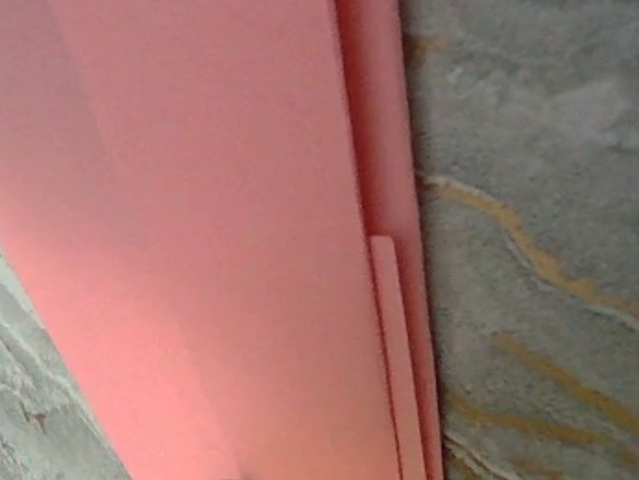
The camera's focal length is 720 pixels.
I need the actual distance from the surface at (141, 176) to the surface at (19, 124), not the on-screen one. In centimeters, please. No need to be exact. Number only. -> 4
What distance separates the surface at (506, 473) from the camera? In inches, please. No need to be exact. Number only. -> 3
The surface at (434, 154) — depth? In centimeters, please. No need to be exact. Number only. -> 7
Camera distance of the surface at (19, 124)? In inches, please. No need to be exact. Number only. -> 5
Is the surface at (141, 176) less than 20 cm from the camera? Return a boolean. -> True
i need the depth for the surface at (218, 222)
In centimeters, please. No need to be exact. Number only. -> 8
